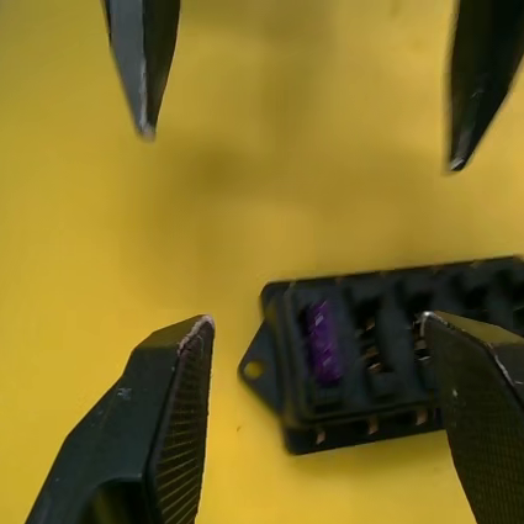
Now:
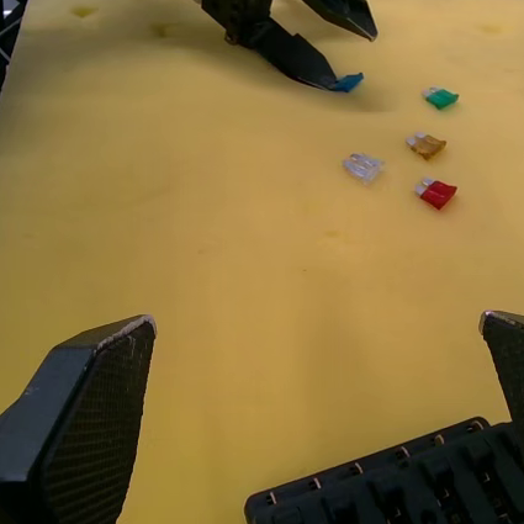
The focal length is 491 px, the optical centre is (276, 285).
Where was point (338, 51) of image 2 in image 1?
out of view
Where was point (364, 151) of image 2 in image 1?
out of view
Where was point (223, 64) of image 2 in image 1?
out of view
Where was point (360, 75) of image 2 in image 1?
out of view
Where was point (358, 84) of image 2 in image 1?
out of view
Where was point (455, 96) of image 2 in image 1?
out of view
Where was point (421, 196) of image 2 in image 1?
out of view
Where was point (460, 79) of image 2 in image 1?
out of view
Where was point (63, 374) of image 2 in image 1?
on the gripper
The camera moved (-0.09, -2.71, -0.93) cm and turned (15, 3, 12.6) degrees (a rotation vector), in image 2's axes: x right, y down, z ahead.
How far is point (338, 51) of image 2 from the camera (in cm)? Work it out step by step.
Match in image 1: out of view, so can't triangulate
Depth by eye: about 35.5 cm
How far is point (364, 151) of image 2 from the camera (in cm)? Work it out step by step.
Match in image 1: out of view, so can't triangulate
Depth by eye: about 29.2 cm
